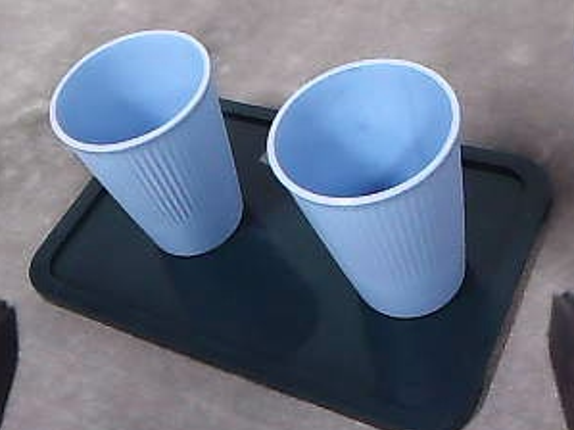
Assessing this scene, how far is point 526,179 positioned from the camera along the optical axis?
0.450 m

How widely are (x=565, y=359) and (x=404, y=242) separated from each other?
0.812 ft

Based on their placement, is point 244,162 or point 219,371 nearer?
point 219,371

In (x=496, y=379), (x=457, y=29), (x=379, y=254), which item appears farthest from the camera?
(x=457, y=29)

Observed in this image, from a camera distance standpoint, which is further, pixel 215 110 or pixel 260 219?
pixel 260 219

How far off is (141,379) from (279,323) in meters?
0.075

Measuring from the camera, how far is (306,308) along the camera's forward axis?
0.443 meters

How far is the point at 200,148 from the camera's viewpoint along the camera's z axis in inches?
16.84

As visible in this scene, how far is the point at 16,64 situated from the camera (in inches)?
25.43

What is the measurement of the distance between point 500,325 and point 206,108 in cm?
17.2

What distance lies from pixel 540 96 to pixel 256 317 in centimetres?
20.3

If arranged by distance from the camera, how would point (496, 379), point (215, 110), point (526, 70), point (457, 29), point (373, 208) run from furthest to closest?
point (457, 29) → point (526, 70) → point (215, 110) → point (496, 379) → point (373, 208)

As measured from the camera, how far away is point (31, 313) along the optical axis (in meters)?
0.493

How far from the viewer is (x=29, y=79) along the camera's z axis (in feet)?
2.064

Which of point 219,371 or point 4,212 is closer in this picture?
point 219,371

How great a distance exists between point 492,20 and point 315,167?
0.663 feet

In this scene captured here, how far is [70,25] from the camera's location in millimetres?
658

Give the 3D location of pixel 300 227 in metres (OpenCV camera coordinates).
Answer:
(0.007, 0.007, 0.474)

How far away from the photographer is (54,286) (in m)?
0.492

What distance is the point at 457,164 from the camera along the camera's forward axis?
14.17 inches

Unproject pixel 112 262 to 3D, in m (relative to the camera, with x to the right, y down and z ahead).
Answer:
(-0.099, 0.026, 0.496)

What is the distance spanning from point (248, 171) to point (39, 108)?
0.186m

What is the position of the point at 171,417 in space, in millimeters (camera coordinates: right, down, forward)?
(-56, 97, 431)
